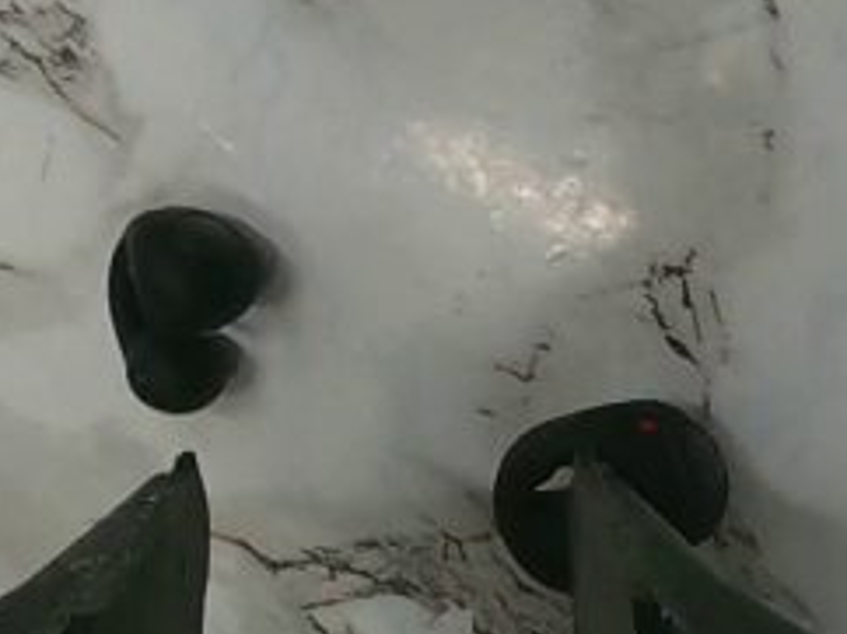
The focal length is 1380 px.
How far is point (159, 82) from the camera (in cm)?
17.9
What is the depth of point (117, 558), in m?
0.116
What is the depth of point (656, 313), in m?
0.158
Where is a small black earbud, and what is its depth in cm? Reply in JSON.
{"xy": [190, 267], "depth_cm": 17.1}
